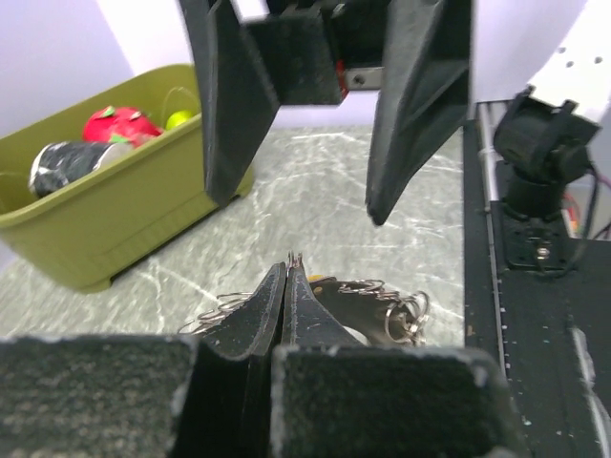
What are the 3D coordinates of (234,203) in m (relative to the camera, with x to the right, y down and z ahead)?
(-0.115, -0.045, 0.614)

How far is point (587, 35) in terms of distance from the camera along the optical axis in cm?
33.9

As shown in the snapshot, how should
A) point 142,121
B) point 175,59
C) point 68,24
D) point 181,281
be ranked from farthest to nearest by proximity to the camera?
point 175,59, point 68,24, point 142,121, point 181,281

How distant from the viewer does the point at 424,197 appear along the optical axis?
0.536 meters

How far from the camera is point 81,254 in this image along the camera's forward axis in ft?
1.553

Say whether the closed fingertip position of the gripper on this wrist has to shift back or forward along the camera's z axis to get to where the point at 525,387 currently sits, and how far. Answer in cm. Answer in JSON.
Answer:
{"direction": "forward", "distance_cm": 18.3}

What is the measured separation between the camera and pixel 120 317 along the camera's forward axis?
48.9 cm

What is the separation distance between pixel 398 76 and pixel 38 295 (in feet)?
2.040

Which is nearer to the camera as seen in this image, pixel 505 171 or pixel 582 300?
pixel 582 300

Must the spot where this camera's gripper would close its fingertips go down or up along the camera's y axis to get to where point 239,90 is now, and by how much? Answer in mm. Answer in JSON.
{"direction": "up", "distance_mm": 85}

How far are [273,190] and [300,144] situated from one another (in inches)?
5.41

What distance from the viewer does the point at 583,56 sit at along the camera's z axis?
1.122 ft

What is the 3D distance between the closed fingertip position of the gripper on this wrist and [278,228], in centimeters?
40.4

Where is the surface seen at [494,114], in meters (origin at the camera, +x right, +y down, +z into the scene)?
(0.332, -0.206, 0.649)

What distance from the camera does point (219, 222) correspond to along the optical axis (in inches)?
23.15

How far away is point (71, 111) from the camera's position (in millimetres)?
609

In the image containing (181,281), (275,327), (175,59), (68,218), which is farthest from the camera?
(175,59)

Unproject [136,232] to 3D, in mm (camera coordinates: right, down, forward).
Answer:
(-230, 1, 509)

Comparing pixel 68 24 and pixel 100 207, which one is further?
pixel 68 24

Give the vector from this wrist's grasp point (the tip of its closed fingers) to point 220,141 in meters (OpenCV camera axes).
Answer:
(-0.032, -0.059, 0.021)

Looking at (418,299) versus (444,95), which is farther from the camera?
(418,299)

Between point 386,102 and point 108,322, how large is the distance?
0.488 meters

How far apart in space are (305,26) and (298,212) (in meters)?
0.404

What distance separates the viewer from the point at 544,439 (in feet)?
0.991

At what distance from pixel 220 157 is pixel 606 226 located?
1.561ft

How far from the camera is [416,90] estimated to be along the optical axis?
0.430ft

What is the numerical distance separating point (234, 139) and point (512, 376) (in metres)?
0.330
